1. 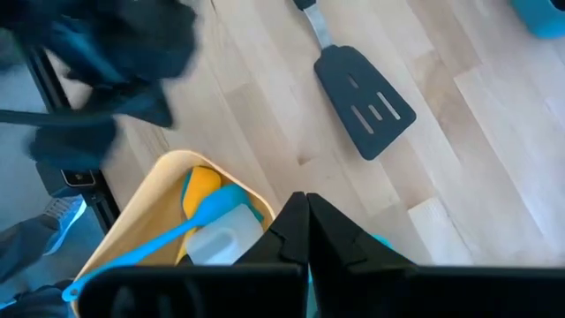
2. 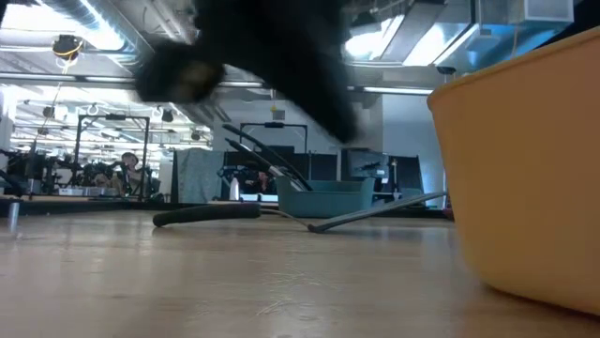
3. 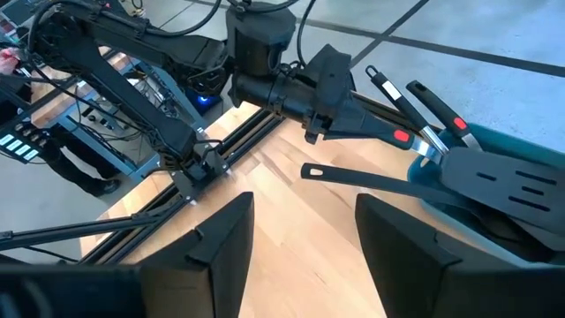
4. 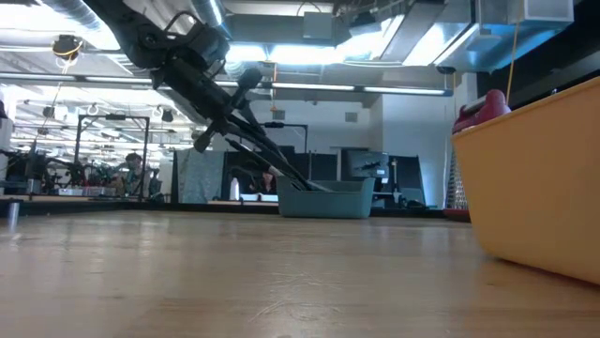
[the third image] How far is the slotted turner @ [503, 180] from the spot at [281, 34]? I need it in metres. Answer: Measured point to point, the slotted turner @ [503, 180] and the spot at [281, 34] are 0.337 meters apart.
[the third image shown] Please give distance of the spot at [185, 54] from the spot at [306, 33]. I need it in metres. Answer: The spot at [185, 54] and the spot at [306, 33] sit about 2.460 meters from each other.
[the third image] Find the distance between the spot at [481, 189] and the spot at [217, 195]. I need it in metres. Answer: Measured point to point, the spot at [481, 189] and the spot at [217, 195] are 0.488 meters apart.
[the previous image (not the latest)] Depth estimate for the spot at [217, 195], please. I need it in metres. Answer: Relative to the camera, the spot at [217, 195] sits at a depth of 0.642 meters.
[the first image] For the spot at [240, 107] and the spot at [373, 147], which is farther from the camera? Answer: Of the spot at [240, 107] and the spot at [373, 147], the one with the larger depth is the spot at [240, 107].
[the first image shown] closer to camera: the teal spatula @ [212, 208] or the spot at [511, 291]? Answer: When the teal spatula @ [212, 208] and the spot at [511, 291] are compared by distance to the camera, the closer is the spot at [511, 291].
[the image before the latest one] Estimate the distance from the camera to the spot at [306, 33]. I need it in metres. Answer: The spot at [306, 33] lies at roughly 2.596 meters from the camera.
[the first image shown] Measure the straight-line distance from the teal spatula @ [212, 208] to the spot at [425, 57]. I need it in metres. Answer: Going straight from the teal spatula @ [212, 208] to the spot at [425, 57] covers 0.335 meters.
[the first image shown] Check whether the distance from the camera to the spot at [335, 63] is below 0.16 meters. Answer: No.
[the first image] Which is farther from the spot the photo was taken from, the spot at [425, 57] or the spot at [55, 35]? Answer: Of the pair the spot at [425, 57] and the spot at [55, 35], the one farther out is the spot at [425, 57].
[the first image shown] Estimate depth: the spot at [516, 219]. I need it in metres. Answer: The spot at [516, 219] is at a depth of 0.363 meters.
